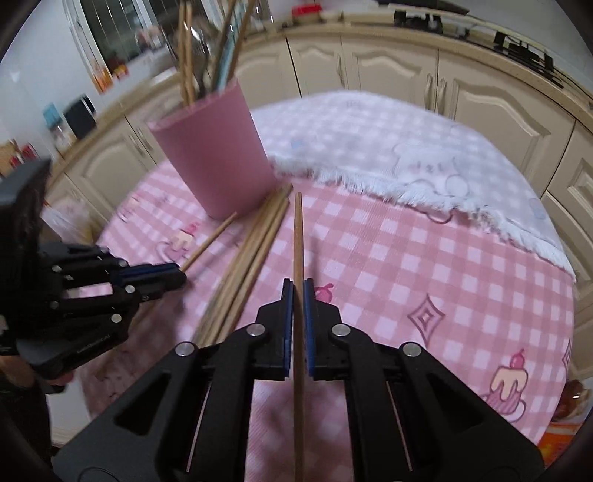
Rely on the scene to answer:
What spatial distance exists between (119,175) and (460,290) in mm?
1264

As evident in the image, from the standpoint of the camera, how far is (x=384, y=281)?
0.141m

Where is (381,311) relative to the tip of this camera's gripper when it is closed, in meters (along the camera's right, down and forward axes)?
(0.051, 0.016, 0.001)

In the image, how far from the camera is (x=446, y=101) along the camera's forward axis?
18.57 inches

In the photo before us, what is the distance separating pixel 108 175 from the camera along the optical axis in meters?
0.808

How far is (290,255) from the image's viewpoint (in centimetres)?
17.0

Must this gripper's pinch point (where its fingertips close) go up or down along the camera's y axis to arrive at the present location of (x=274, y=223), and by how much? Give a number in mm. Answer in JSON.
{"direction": "up", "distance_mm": 40}

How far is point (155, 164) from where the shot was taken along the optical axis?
93.8 centimetres

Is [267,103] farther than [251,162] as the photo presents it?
Yes

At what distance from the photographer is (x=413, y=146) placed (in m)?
0.209

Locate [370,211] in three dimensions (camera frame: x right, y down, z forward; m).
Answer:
(0.057, -0.013, 0.177)

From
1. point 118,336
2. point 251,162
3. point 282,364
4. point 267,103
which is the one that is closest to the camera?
point 282,364

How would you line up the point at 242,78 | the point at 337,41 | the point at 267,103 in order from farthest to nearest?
the point at 267,103 > the point at 242,78 > the point at 337,41

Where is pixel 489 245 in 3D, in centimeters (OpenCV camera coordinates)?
(14.8, 1.4, 13.2)

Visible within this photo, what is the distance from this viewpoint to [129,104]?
0.689 m

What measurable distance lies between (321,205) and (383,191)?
54 mm

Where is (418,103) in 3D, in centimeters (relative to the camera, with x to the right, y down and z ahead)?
(37.5, -39.1, 56.7)

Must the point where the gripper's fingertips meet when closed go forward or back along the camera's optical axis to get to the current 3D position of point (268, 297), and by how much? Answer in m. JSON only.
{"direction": "forward", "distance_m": 0.025}

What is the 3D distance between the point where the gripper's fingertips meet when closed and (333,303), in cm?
2.8

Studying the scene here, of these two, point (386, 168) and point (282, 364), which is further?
point (386, 168)

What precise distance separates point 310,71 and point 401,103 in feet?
2.884

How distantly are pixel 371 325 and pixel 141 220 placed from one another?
0.284 m

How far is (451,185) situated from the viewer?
17.0 cm

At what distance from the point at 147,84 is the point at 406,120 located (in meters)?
1.576

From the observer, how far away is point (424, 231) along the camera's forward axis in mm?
155

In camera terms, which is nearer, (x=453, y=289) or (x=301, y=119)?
(x=453, y=289)

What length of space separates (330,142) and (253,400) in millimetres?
250
